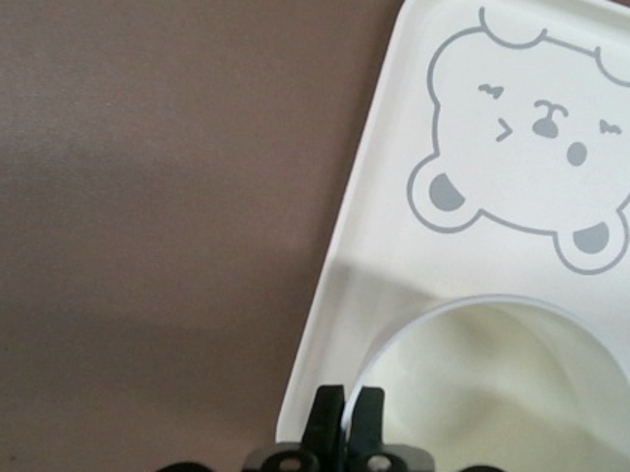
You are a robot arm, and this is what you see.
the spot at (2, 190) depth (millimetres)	237
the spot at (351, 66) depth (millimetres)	229
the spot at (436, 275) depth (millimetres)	228
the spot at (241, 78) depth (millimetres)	231
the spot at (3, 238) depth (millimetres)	237
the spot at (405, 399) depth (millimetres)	220
